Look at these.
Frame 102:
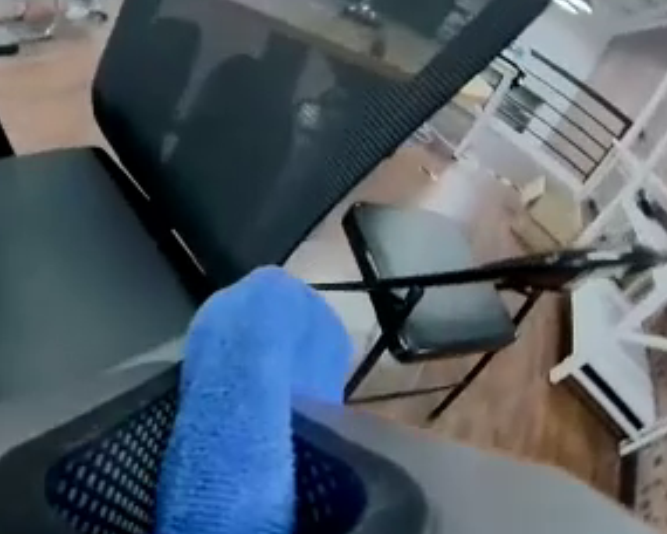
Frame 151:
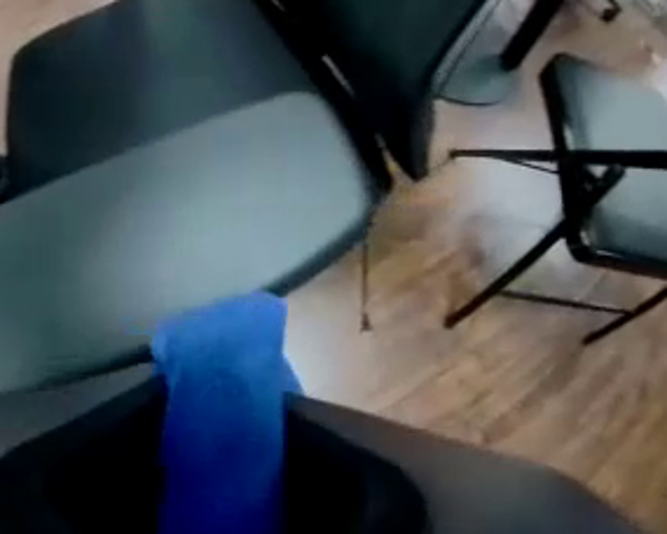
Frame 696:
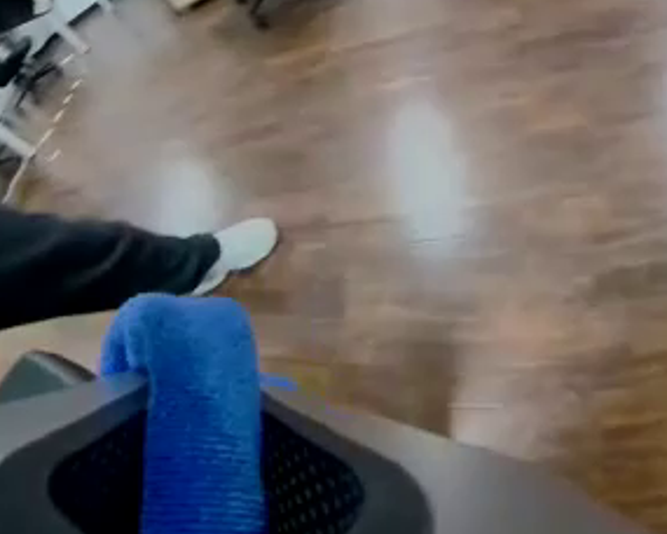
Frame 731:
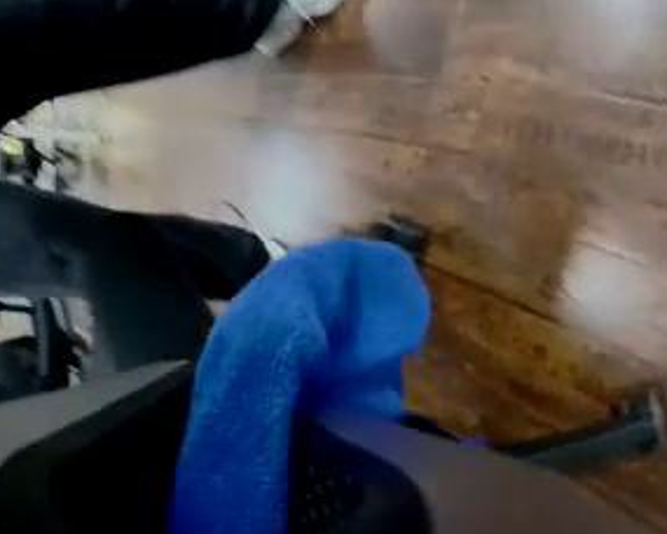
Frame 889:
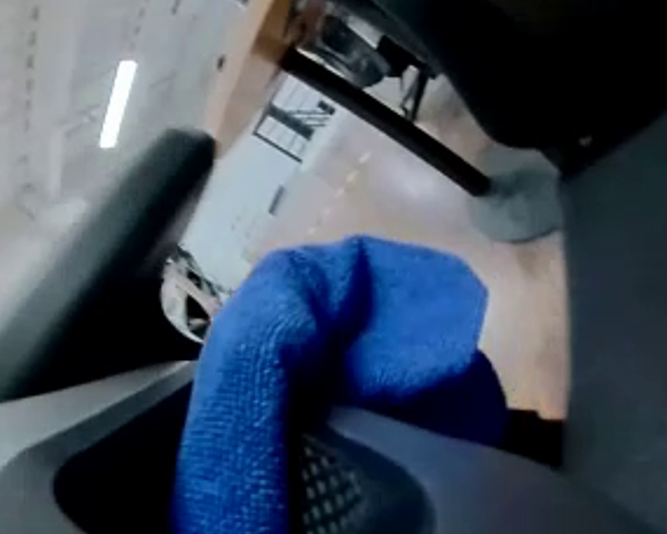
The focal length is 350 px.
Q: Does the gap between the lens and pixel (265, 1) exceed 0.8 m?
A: no
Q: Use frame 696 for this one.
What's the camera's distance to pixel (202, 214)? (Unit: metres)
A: 1.079
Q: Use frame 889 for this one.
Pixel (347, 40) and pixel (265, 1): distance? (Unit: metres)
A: 1.260
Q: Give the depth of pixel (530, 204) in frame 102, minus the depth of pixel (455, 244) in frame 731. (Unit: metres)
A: 1.614
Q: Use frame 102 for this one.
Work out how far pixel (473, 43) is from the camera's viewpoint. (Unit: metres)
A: 0.229
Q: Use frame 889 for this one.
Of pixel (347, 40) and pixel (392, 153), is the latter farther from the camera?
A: yes
